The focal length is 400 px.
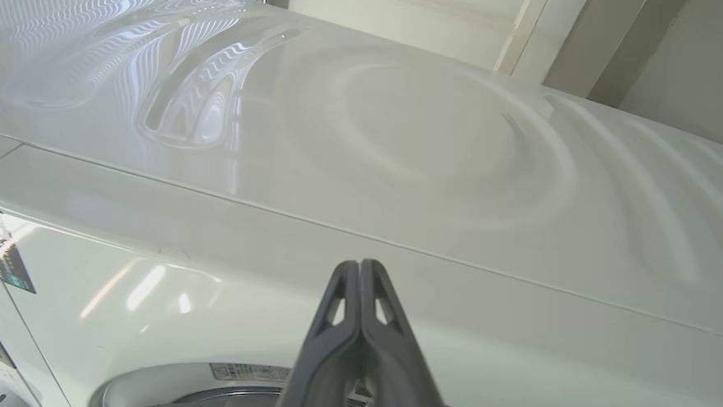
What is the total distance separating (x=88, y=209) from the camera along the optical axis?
20.3cm

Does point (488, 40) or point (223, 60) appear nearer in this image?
point (223, 60)

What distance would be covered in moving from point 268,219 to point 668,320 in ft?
0.768

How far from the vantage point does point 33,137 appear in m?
0.231

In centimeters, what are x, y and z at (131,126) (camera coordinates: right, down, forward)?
(-14.8, -4.9, 25.8)

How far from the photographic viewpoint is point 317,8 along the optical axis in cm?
93.7

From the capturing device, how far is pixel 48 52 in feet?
0.994

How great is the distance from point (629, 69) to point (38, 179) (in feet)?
3.065

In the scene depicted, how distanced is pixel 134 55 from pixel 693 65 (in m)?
0.824

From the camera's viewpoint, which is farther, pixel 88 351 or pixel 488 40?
pixel 488 40

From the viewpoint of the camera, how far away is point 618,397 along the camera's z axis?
0.664 ft

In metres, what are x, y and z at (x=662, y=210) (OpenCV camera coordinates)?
(0.238, 0.005, 0.329)

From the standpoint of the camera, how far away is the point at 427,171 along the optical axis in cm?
29.2

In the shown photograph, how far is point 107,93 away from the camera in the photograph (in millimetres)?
281

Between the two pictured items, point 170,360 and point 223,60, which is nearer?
point 170,360

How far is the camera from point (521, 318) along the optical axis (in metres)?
0.213

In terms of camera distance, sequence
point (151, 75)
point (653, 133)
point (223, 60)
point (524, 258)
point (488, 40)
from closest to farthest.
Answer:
point (524, 258) < point (151, 75) < point (223, 60) < point (653, 133) < point (488, 40)

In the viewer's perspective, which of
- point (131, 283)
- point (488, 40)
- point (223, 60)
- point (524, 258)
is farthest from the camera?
point (488, 40)

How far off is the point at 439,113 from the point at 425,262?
0.590 feet

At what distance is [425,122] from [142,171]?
0.715ft

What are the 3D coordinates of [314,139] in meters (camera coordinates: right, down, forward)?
(-0.033, -0.046, 0.290)

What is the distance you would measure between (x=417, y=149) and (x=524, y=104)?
6.92 inches

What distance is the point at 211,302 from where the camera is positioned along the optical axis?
204 mm
